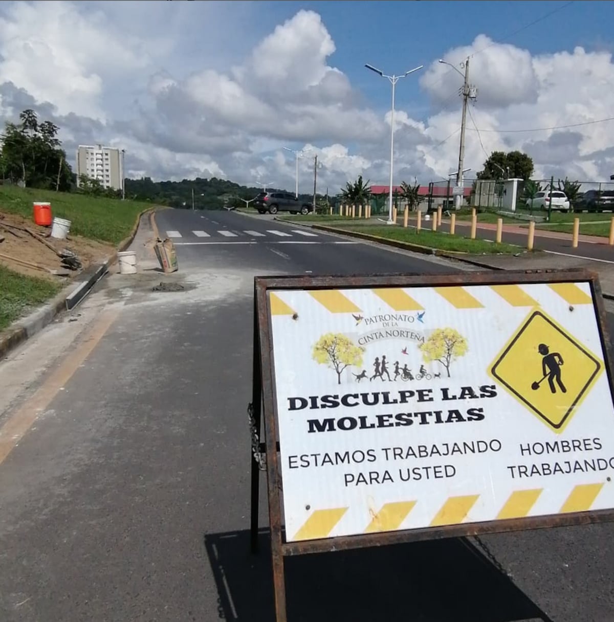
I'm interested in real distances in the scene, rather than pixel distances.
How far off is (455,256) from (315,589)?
14.1 metres

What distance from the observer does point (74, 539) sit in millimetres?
3281

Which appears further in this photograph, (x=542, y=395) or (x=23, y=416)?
(x=23, y=416)

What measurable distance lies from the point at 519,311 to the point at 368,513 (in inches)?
43.1

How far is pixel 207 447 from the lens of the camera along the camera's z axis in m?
4.48

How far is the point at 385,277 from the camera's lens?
267cm

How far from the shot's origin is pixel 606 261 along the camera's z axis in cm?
1498

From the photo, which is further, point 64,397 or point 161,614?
point 64,397

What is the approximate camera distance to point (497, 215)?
1497 inches

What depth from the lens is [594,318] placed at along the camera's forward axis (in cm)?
282

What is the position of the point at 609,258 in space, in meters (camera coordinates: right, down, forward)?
(7.42, -1.29, 15.55)

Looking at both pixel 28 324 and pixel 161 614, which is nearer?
pixel 161 614

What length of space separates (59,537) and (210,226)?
29.2 m

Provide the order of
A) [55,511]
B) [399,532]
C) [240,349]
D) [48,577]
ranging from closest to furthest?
[399,532] < [48,577] < [55,511] < [240,349]

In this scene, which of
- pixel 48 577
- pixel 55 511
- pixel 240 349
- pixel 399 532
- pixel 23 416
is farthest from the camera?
pixel 240 349

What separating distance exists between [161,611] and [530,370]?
1908mm

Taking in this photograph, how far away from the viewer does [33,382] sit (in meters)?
5.93

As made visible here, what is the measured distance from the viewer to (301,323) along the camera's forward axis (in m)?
2.57

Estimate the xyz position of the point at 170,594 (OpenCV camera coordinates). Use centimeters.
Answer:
(-62, 128, 287)

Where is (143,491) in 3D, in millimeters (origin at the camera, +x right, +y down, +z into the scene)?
(-986, 1089, 3811)

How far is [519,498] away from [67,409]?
3.88m

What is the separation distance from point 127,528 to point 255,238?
20.5m

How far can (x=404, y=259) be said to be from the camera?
53.4 ft
